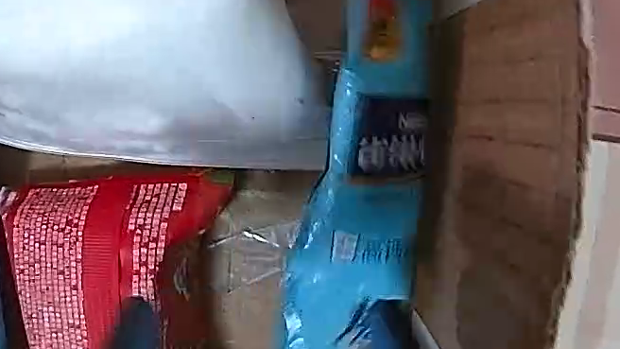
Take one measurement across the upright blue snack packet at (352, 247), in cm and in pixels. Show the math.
Actual size ≈ 3.2 cm
Opposite edges: (294, 239), (414, 257)
Apparent size = sqrt((414 - 294)^2 + (257 - 239)^2) = 121 px
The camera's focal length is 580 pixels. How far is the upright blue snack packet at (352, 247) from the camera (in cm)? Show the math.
Distance = focal length * actual size / apparent size = 580 * 3.2 / 121 = 15.3 cm
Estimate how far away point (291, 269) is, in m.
0.15
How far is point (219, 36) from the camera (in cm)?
13.5
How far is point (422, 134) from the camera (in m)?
0.14
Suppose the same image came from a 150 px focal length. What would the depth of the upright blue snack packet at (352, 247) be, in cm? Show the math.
Distance = focal length * actual size / apparent size = 150 * 3.2 / 121 = 4.0 cm
